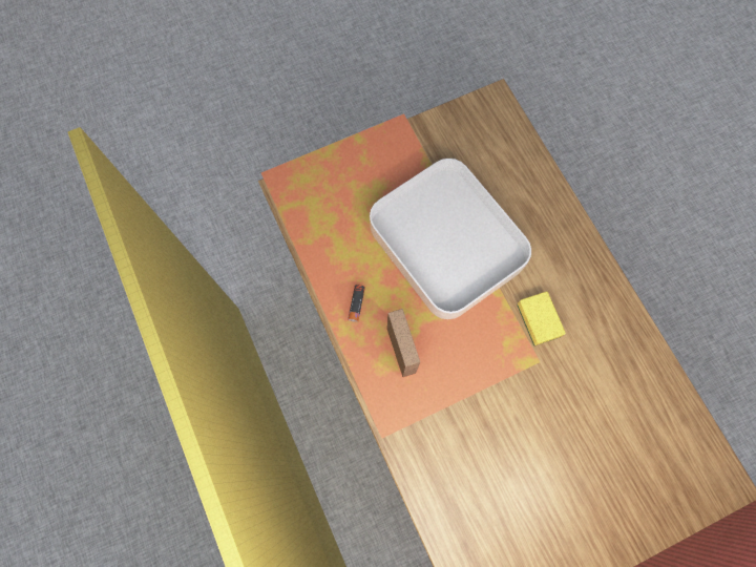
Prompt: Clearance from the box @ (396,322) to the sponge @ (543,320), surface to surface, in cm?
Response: 23.0

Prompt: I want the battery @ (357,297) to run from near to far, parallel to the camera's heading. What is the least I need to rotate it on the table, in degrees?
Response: 11

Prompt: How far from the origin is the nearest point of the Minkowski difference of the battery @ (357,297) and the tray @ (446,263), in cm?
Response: 7.8

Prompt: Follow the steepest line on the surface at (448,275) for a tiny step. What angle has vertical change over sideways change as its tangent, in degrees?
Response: 0

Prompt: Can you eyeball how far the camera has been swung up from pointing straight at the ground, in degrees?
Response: 17

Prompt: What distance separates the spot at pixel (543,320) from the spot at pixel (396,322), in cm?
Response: 29.9

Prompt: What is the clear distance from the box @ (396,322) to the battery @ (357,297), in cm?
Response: 5.7

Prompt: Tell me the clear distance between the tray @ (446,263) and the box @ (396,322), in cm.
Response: 6.5

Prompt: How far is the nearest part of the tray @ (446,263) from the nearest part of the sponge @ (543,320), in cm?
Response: 4.6

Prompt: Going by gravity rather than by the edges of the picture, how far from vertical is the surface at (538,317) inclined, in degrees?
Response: 90

